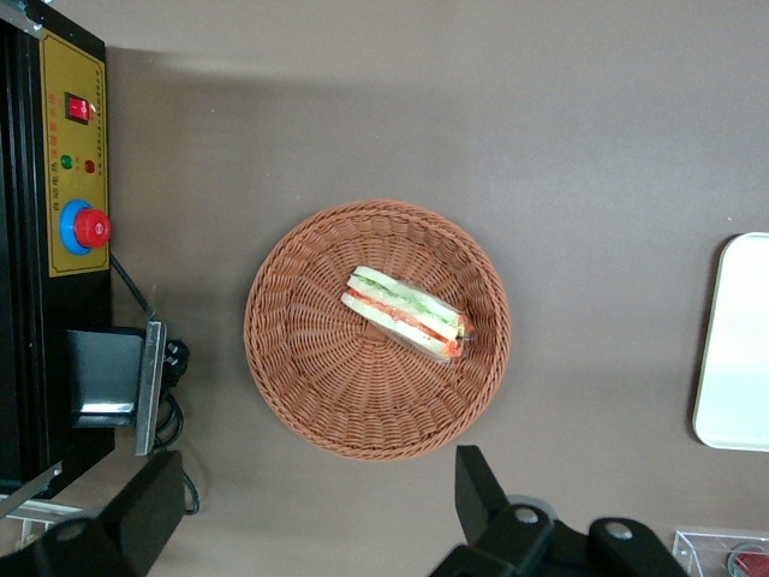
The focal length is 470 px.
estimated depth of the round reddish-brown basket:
57 cm
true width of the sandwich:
5 cm
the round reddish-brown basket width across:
29 cm
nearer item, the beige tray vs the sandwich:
The sandwich
